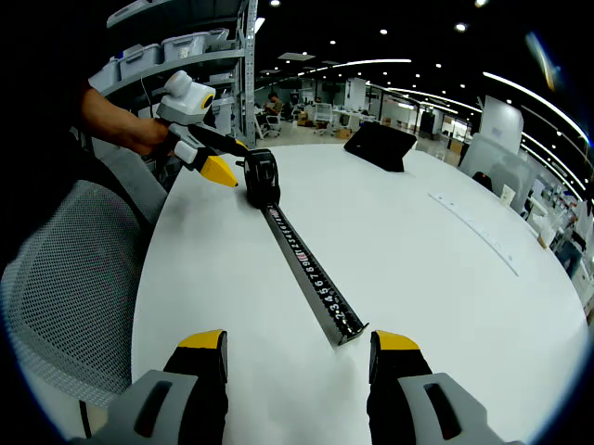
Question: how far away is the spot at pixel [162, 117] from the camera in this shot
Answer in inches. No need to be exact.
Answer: 7 in

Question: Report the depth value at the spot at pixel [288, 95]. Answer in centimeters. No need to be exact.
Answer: 447 cm

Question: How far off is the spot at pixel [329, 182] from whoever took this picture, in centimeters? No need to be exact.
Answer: 39 cm

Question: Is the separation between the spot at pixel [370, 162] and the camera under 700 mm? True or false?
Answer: true

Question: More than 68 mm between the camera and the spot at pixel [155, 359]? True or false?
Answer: true

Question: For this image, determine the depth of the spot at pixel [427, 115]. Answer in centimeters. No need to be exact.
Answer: 386 cm

